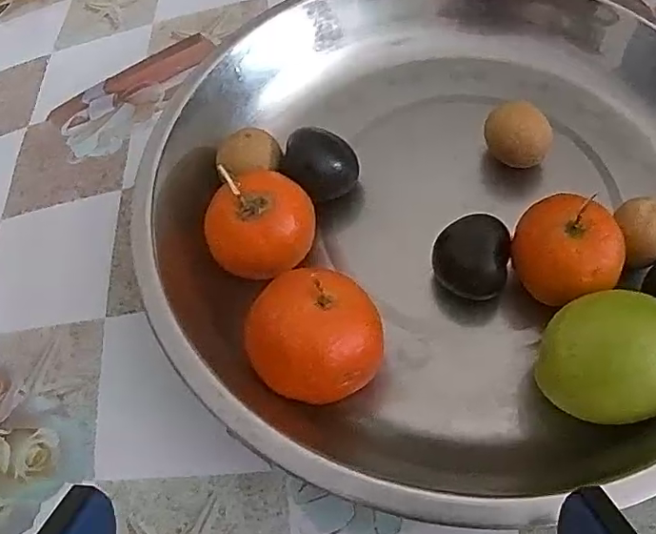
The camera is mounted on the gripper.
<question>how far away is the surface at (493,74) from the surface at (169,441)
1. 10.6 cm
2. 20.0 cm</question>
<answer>2</answer>
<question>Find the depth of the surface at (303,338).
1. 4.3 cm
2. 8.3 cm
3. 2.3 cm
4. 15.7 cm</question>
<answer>4</answer>
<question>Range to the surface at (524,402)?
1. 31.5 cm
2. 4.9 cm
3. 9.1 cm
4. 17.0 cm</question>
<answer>4</answer>
